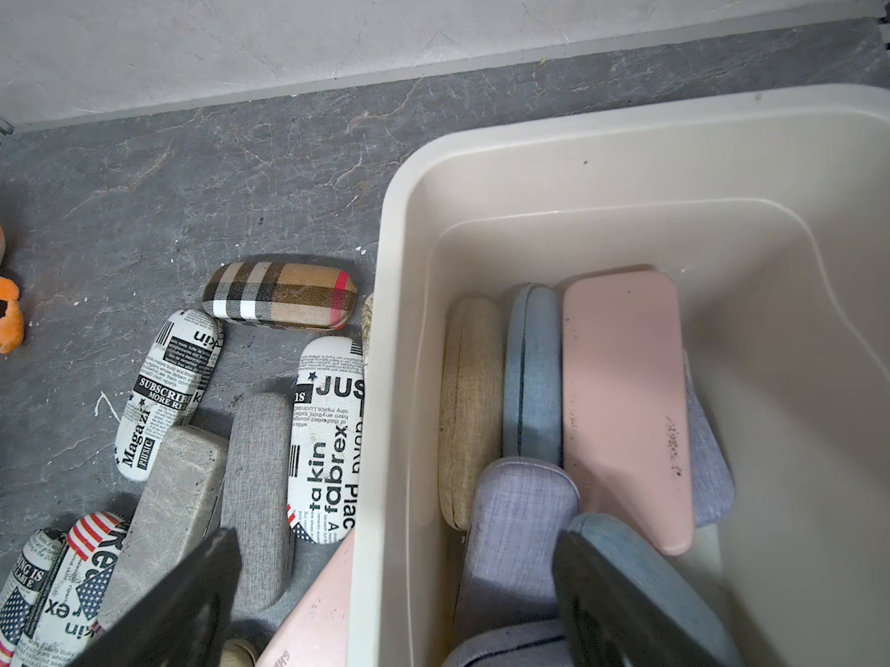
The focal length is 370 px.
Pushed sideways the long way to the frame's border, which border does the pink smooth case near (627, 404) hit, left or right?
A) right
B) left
B
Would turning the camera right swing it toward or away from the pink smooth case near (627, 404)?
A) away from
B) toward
B
